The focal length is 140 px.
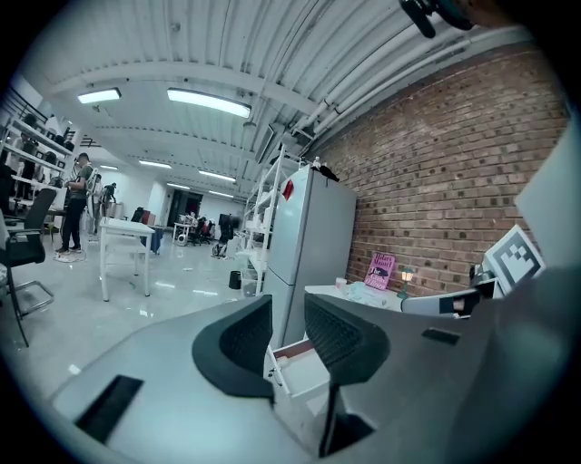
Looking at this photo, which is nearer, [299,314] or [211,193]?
[299,314]

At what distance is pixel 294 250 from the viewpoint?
86.4 cm

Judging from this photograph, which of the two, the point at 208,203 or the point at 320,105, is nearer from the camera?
the point at 320,105

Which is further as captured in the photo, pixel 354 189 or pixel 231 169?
pixel 231 169

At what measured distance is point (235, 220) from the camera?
4372 mm

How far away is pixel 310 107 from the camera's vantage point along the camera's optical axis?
4.742 feet

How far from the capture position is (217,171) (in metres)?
3.966

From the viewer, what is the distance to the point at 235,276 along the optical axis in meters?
2.060

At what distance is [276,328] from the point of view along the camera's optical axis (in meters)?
0.879

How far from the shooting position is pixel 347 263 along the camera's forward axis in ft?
3.560

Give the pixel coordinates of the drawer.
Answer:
[303,372]

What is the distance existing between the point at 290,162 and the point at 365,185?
0.847 m

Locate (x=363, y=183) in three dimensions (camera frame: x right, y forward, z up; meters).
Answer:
(0.687, 1.147, 0.426)

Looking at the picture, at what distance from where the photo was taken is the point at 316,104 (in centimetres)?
146.3

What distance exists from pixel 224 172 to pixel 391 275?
15.768ft

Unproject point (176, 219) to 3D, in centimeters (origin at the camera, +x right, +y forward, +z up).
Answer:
(-391.8, 398.4, 33.3)

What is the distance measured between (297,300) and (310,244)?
0.401 m

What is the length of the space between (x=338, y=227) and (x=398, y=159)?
745 mm
